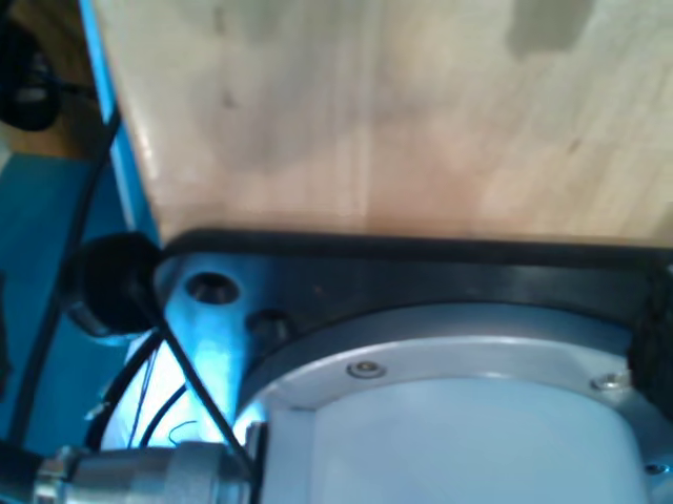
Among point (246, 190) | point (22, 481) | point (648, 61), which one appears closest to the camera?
point (648, 61)

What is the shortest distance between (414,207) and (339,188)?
16mm

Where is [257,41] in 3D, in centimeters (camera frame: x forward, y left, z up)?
(10.0, 1.2, 3.3)

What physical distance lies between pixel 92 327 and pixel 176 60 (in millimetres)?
65

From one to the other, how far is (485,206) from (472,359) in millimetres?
34

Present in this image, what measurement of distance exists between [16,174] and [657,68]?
126.8 centimetres

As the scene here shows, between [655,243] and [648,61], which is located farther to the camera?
[655,243]

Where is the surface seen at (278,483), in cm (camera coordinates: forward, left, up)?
(14.2, 1.2, -5.0)

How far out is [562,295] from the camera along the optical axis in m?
0.133

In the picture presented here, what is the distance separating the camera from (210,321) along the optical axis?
145mm

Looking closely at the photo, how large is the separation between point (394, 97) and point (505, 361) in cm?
6.3

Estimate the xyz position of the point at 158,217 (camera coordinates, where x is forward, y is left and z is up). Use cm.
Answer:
(13.1, 3.6, 0.8)

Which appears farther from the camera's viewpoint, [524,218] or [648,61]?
[524,218]

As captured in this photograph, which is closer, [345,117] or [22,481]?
[345,117]

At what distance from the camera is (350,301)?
0.137m

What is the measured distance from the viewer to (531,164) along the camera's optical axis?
0.381 feet

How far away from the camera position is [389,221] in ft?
0.422

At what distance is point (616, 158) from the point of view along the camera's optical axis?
11.4cm

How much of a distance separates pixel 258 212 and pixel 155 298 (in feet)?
0.110

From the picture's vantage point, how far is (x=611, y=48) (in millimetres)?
99

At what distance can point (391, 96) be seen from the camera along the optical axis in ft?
0.350

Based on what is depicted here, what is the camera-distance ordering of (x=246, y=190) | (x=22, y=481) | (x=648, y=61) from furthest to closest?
(x=22, y=481), (x=246, y=190), (x=648, y=61)

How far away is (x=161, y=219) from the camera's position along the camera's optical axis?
131 mm
